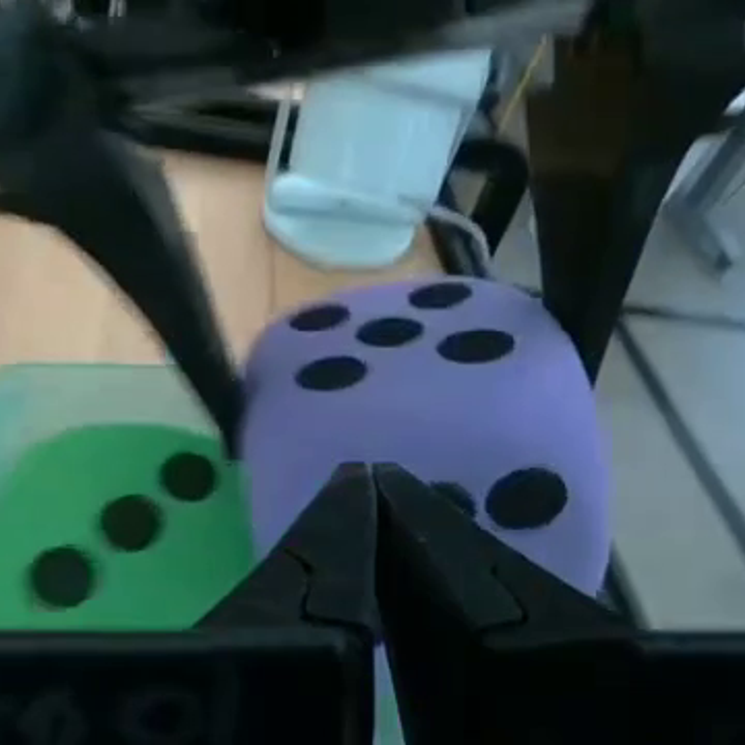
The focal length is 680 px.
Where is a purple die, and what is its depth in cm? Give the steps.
Position in the image: (414, 373)
Edge pixels: (249, 398), (601, 445)
Apparent span = sqrt((601 - 249)^2 + (445 - 398)^2) = 355 px
Actual span ≈ 7.6 cm
Depth = focal length * actual span / apparent span = 680 * 7.6 / 355 = 14.6 cm
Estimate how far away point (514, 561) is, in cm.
7.1
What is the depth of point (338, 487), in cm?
9.5
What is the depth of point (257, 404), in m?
0.153
